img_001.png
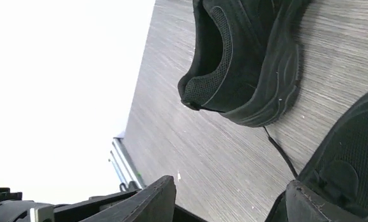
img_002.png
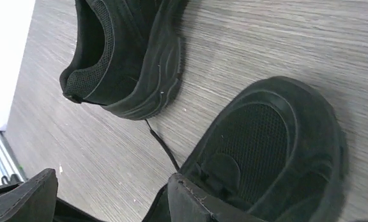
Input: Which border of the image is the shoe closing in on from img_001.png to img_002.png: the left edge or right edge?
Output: left edge
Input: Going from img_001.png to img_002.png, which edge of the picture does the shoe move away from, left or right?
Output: right
